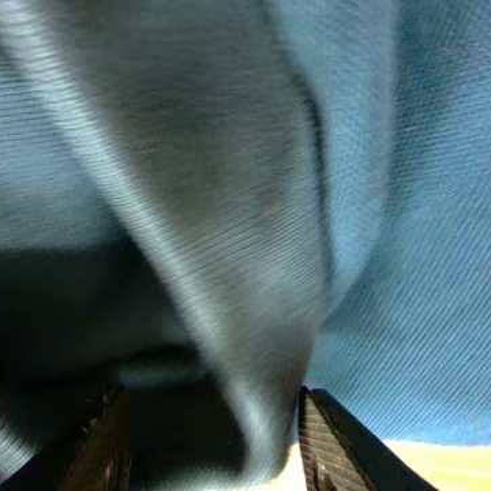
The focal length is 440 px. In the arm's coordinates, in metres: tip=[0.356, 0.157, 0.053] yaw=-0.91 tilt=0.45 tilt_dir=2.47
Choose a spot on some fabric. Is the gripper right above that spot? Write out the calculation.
Fabric: at (257, 184)
Going straight down, the gripper lands at: (227, 398)
Gap right in the picture ≈ -0.002 m
Gap up in the picture ≈ 0.045 m
Picture right, in the arm's axes = (cos(yaw), sin(yaw)) = (cos(-0.91), sin(-0.91)) = (0.614, -0.790)
Picture up, in the arm's axes = (-sin(yaw), cos(yaw)) = (0.790, 0.614)
Move = gap right * picture right + gap up * picture up = -0.002 * (0.614, -0.790) + 0.045 * (0.790, 0.614) = (0.034, 0.029) m
Goal = tip + move = (0.356, 0.157) + (0.034, 0.029) = (0.390, 0.186) m
Length of the move = sqrt(0.034^2 + 0.029^2) = 0.045 m
Lined up (within 0.02 m)? 0.045 >= 0.02, so no
